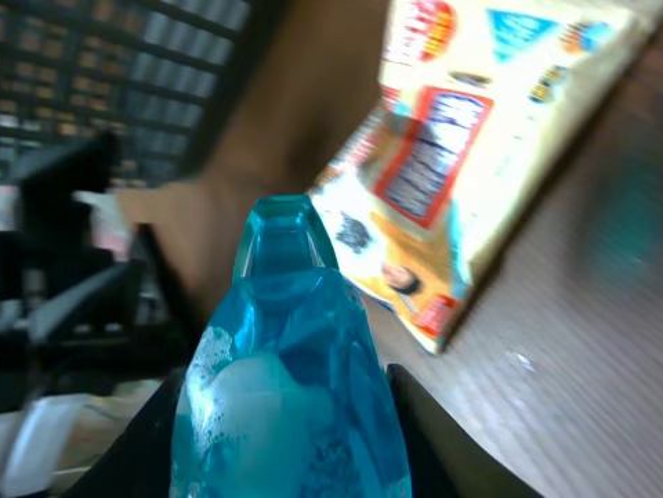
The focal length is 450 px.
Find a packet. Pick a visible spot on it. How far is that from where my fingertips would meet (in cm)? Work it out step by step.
Where the fingertips would meet: pixel (273, 411), depth ≈ 9.5 cm
Packet: pixel (502, 68), depth ≈ 22.8 cm
Forward = object depth - fingertip depth = 22.8 - 9.5 = 13.3 cm
Right of the fingertips ≈ 11.7 cm
Down from the fingertips ≈ -12.6 cm
Straight-line distance = √(forward² + right² + down²) = √(13.3² + 11.7² + (-12.6)²) = 21.7 cm
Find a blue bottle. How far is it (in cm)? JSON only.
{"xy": [289, 430], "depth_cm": 7.1}
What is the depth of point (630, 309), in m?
0.209
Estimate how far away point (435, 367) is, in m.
0.285
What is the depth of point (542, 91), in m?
0.220
